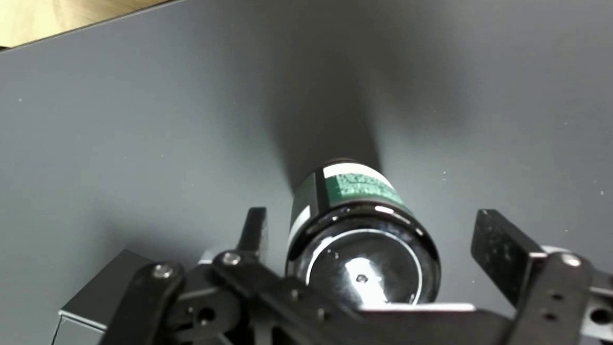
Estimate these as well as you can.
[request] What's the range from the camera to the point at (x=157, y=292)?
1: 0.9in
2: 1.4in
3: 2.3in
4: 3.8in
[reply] 4
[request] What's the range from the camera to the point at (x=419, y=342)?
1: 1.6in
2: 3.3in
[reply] 2
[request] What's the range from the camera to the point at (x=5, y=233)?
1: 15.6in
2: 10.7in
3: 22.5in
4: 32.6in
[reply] 2
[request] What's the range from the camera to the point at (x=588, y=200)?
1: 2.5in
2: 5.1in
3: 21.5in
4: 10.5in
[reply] 4
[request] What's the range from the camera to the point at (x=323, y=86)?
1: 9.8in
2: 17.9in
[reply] 1
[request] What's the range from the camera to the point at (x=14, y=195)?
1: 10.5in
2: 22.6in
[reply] 1
